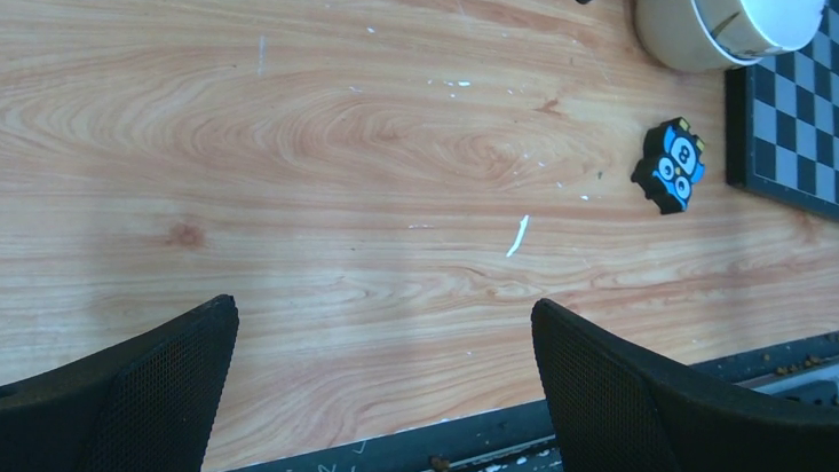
Query: Tell me the width of the owl block located at (670,170) in the real world. [centimetres]
Result: 5.2
Query: Quick one: depth of the white bowl located at (680,44) in centimetres?
Result: 36.9
Query: Between the white bowl located at (680,44) and the owl block located at (670,170), what's the distance in centimetres?
Result: 9.4
Query: Give me the depth of the owl block located at (670,170). [centimetres]
Result: 38.1
